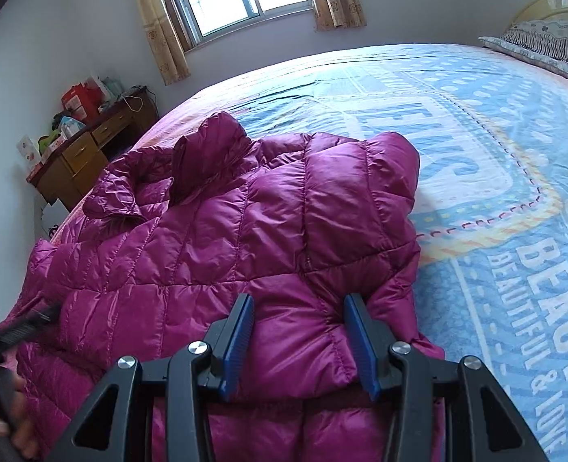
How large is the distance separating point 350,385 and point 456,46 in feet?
3.85

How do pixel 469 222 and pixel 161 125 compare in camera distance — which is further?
pixel 161 125

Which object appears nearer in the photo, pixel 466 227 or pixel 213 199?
pixel 466 227

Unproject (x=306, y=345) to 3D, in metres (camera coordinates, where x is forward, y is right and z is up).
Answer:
(0.094, 0.009, -0.046)

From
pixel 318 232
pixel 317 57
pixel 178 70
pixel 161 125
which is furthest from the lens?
pixel 178 70

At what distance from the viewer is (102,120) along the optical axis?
1206 millimetres

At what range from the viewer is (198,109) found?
1.939 ft

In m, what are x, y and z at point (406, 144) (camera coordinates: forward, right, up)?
(0.142, 0.080, 0.057)

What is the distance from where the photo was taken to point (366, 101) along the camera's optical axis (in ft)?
0.99

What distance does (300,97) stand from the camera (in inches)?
15.06

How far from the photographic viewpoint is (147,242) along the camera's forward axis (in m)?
0.18

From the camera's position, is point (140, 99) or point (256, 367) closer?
point (256, 367)

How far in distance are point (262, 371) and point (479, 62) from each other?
0.81 m

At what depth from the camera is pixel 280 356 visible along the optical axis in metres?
0.09

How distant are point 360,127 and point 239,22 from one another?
5.856 ft

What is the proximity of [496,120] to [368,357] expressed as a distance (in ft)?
1.00

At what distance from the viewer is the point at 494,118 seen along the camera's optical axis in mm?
195

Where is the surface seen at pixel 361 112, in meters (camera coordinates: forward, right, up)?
(0.272, 0.094, 0.146)

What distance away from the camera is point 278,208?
14.1 cm

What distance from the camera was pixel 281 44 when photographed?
4.575 ft

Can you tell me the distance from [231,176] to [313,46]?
5.651ft

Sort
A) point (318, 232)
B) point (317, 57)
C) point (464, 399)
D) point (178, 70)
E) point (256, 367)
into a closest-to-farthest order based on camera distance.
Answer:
point (464, 399)
point (256, 367)
point (318, 232)
point (317, 57)
point (178, 70)

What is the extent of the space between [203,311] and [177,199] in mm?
123
